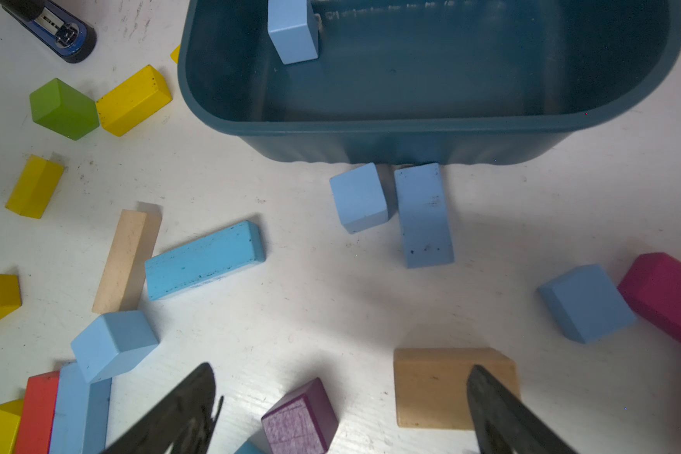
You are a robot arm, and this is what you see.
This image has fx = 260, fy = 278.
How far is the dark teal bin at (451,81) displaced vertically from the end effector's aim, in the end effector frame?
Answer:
Up 9.4 cm
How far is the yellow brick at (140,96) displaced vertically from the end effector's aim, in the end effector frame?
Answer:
Up 8.5 cm
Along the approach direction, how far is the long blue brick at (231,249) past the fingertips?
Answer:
9.4 cm
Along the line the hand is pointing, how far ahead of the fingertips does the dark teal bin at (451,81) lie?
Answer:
15.2 cm
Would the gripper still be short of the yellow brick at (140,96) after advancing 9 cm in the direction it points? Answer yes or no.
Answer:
Yes
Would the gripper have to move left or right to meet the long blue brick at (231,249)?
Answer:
Left
